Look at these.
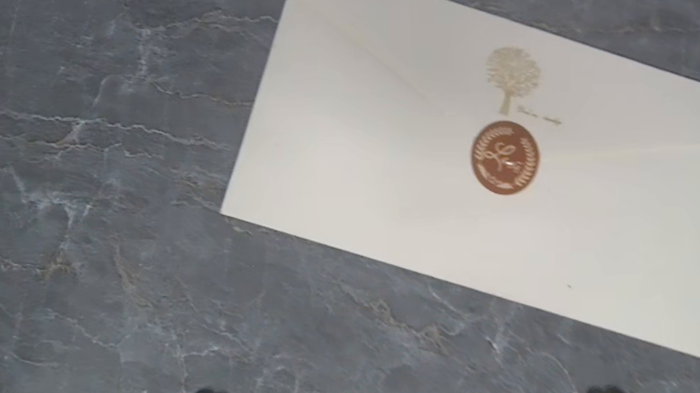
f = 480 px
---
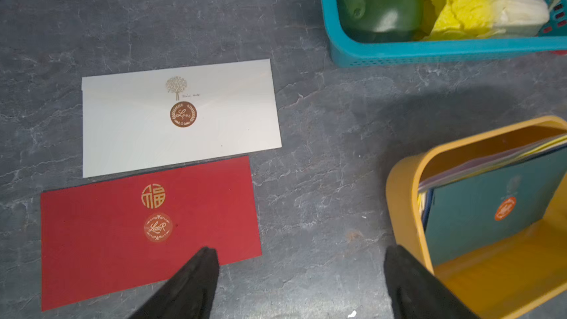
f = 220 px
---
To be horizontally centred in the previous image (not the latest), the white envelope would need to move left.
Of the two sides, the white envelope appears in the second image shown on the left.
